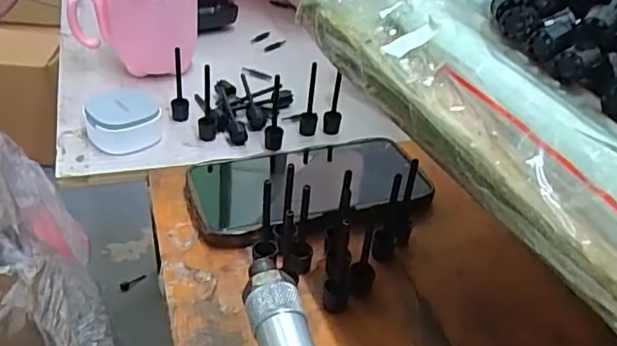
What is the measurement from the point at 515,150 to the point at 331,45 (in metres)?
0.133

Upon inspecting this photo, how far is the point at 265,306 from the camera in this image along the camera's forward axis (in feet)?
0.779

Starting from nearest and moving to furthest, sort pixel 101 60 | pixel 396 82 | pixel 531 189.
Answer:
1. pixel 531 189
2. pixel 396 82
3. pixel 101 60

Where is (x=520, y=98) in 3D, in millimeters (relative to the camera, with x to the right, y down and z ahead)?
(80, -28, 221)

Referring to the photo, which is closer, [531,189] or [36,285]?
[531,189]

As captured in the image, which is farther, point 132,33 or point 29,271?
point 29,271

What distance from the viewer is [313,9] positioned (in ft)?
1.078

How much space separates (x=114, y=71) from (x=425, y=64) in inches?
14.56

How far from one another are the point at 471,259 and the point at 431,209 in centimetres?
4.6

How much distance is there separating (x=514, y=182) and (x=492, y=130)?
0.094 ft

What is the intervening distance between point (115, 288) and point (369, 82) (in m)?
1.109

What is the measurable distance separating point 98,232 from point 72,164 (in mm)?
958

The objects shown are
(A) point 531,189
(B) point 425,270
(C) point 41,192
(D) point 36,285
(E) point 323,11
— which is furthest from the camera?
(C) point 41,192

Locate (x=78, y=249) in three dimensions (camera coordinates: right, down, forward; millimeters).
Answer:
(-374, 124, 927)

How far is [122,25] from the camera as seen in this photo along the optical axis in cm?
56.7

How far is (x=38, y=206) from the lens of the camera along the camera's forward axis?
0.972 metres

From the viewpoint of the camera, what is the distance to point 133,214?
1.328 meters

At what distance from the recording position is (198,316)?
1.053 ft

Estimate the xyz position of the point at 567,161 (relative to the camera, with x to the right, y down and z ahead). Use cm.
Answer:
(8.5, -0.4, 19.3)

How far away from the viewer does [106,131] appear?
0.429m

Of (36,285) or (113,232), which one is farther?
(113,232)

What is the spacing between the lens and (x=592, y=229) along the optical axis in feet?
0.578

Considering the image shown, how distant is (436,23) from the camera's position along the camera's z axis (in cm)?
27.5
